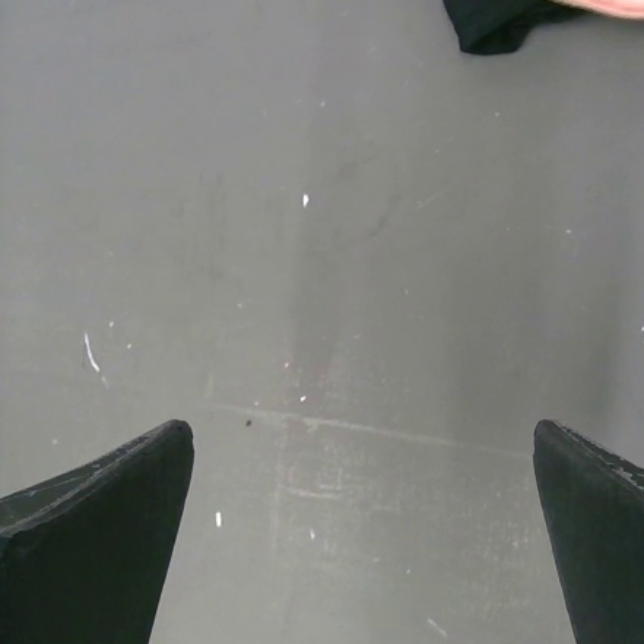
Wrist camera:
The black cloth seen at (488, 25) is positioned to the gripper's right.
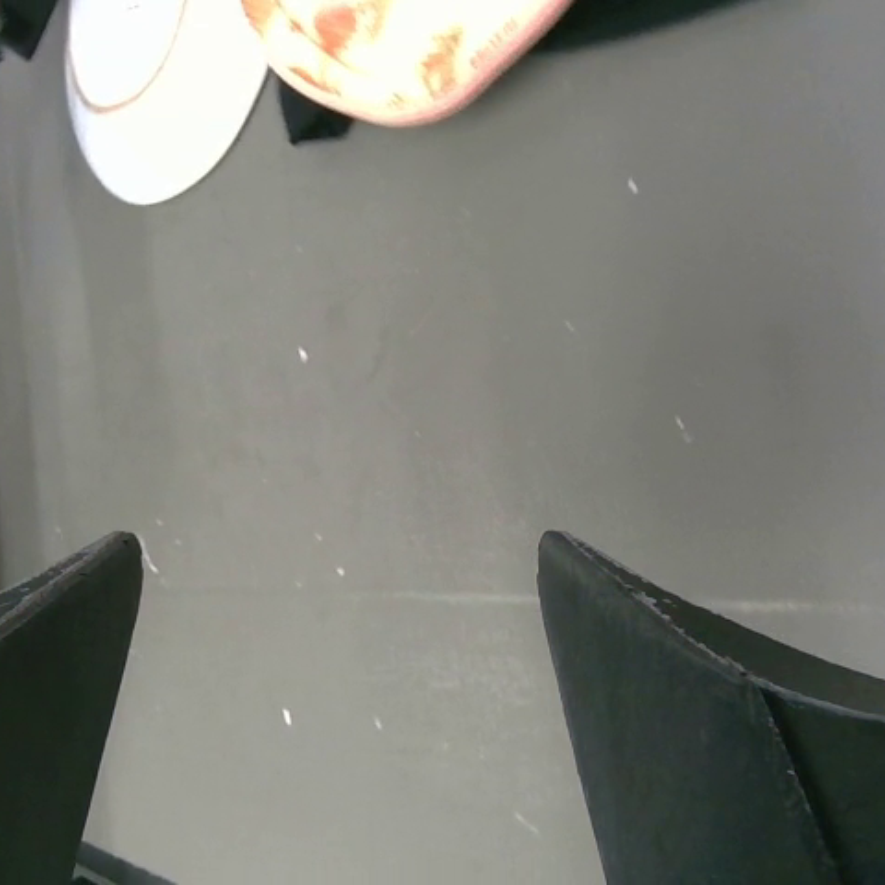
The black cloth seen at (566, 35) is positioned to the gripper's right.
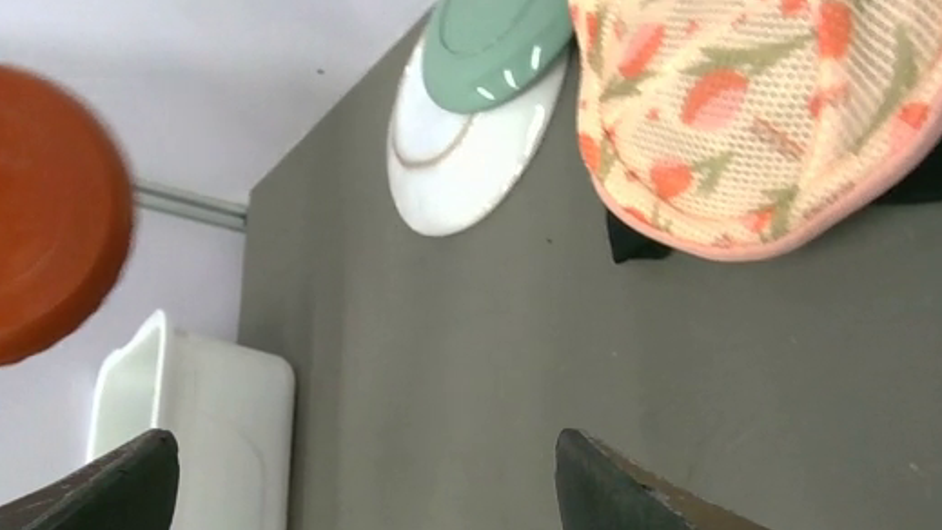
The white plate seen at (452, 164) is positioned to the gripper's right.
